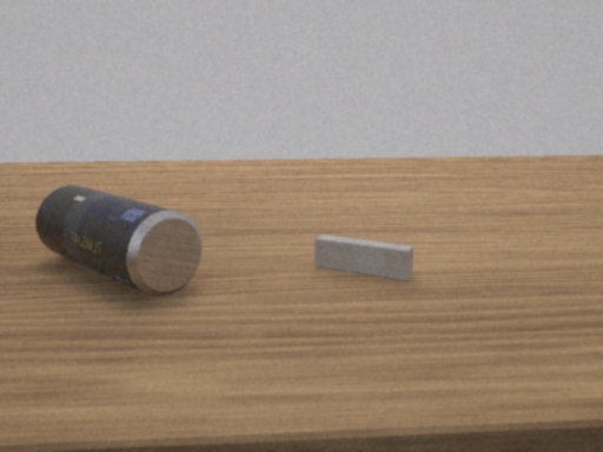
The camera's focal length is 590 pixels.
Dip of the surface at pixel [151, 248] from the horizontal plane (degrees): 90
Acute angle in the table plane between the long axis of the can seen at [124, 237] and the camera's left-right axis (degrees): 44
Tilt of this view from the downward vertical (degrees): 76
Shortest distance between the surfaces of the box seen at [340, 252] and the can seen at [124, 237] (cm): 8
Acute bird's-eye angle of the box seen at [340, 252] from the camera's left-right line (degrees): 27
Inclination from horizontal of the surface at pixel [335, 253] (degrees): 90
